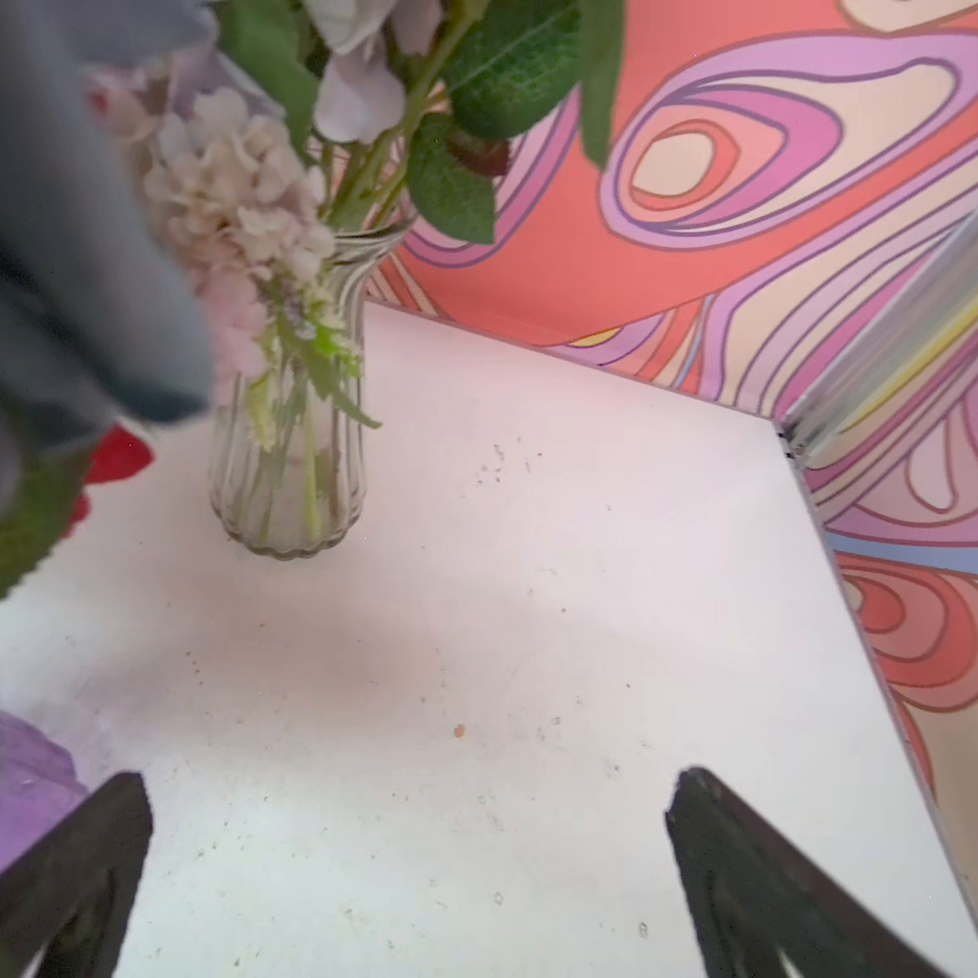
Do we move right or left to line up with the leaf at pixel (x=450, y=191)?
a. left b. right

b

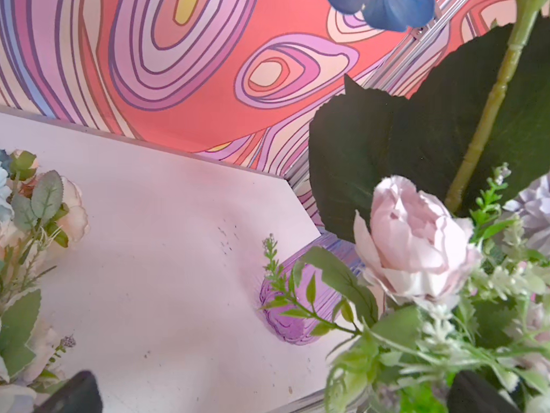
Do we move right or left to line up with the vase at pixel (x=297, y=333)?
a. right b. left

a

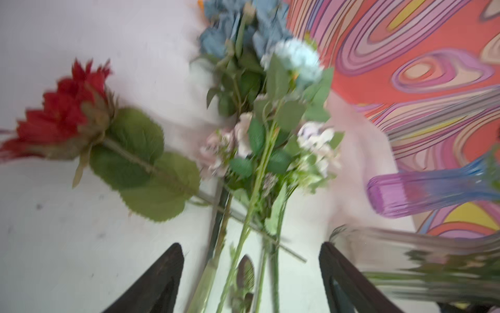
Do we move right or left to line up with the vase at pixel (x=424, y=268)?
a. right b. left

a

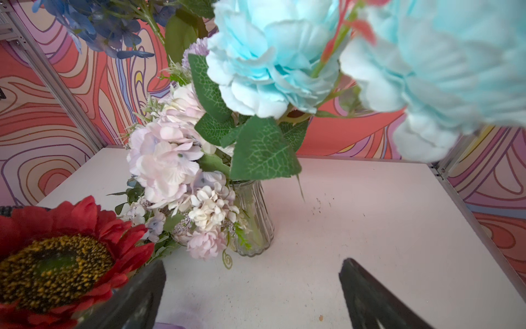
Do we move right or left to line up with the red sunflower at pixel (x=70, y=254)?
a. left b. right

a

